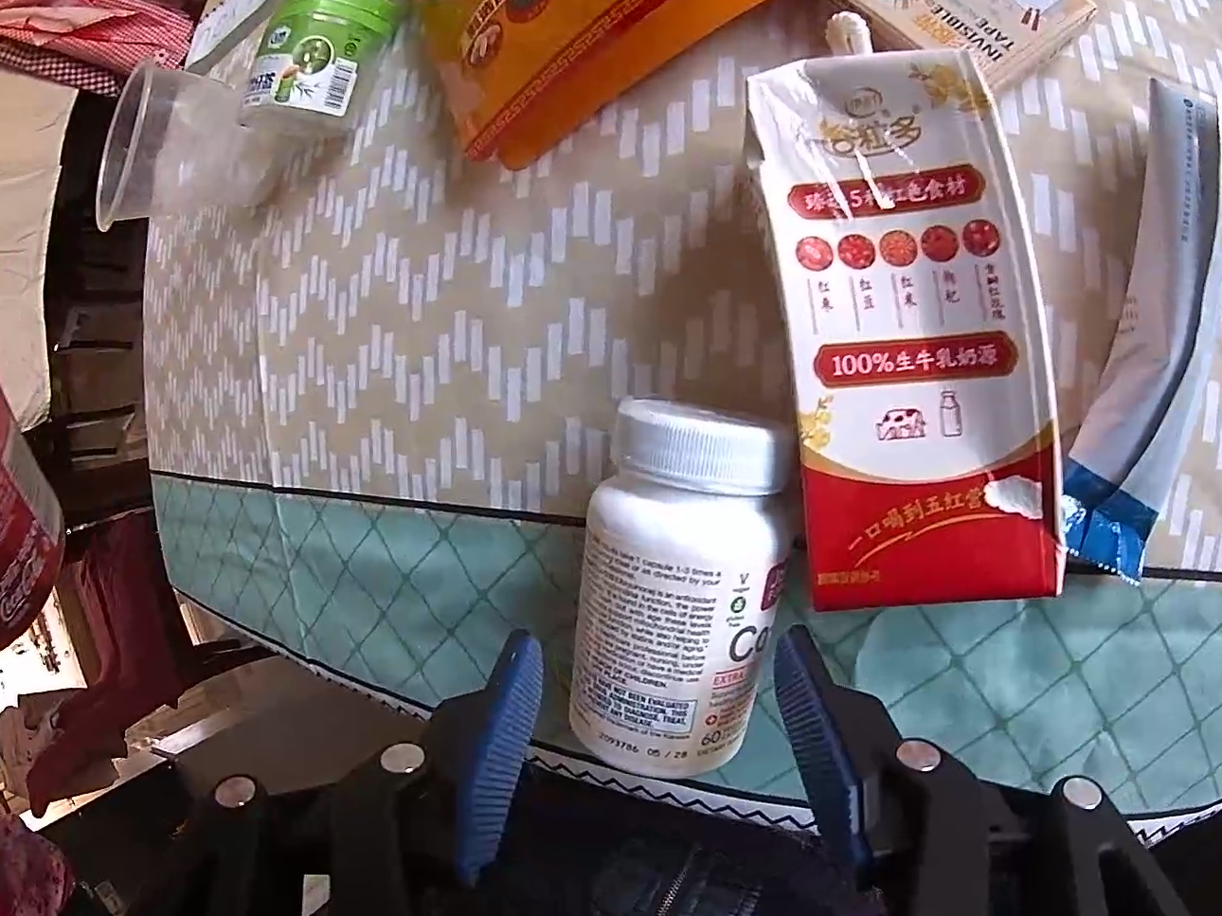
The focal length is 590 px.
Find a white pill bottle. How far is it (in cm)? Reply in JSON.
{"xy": [685, 582], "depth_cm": 10.8}
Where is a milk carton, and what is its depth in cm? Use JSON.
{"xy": [922, 335], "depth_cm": 9.2}
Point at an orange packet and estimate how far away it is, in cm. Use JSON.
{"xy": [619, 4], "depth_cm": 9.8}
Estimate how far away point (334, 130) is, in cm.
16.7
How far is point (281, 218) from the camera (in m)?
0.195
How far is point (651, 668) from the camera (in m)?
0.114
